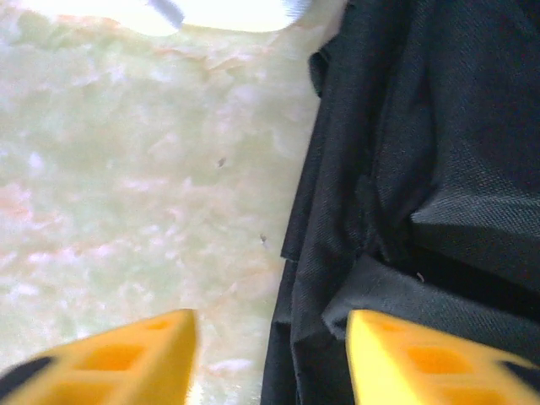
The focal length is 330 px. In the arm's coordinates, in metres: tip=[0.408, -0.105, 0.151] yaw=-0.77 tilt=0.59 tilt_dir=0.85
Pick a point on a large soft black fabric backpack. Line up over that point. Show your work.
Large soft black fabric backpack: at (415, 221)
Spot straight below the gripper: (281, 261)
Gap right in the image ≈ 0.060 m
Gap up in the image ≈ 0.026 m
Image right, in the arm's axes = (cos(yaw), sin(yaw)) = (cos(-0.77), sin(-0.77)) = (0.718, -0.696)
Image up, in the arm's axes = (-sin(yaw), cos(yaw)) = (0.696, 0.718)
Move = gap right × image right + gap up × image up = 0.060 × (0.718, -0.696) + 0.026 × (0.696, 0.718) = (0.061, -0.023) m
Goal = tip + move = (0.408, -0.105) + (0.061, -0.023) = (0.469, -0.128) m
Distance to move = √(0.061² + (-0.023)²) = 0.065 m
Lined up before the move (within 0.02 m)? 0.065 ≥ 0.02, so no
